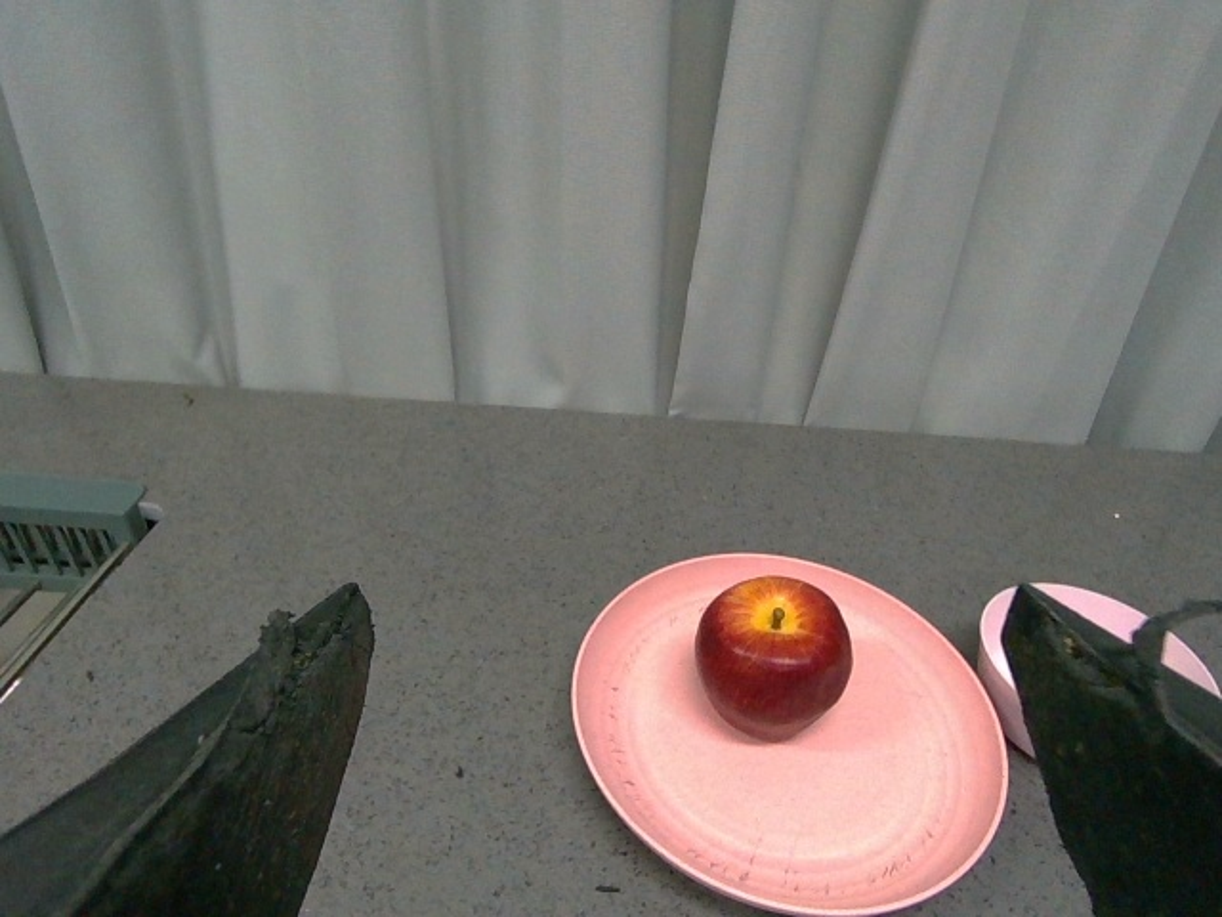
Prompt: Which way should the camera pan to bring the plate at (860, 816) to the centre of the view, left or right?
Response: Right

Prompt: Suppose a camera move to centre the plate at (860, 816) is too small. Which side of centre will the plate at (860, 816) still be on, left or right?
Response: Right

